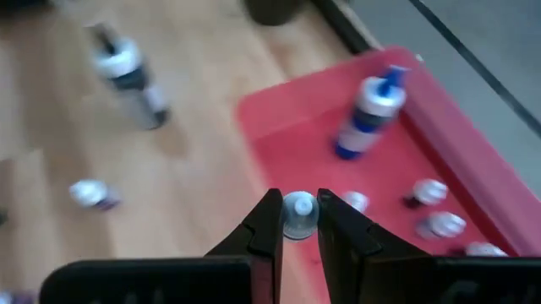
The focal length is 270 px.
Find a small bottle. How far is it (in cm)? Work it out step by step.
Location: (297, 214)
Endpoints: (300, 191), (300, 239)
Apparent size = 239 - 191 = 48 px
True size: about 1.9 cm
Distance from the camera = focal length * true size / apparent size = 270 * 1.9 / 48 = 10.7 cm
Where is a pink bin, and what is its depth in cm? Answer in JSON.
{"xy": [287, 118], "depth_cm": 29.9}
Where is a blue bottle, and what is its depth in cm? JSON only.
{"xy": [370, 106], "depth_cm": 20.8}
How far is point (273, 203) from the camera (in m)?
0.090
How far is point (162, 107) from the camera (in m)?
0.281
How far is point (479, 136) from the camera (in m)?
0.234
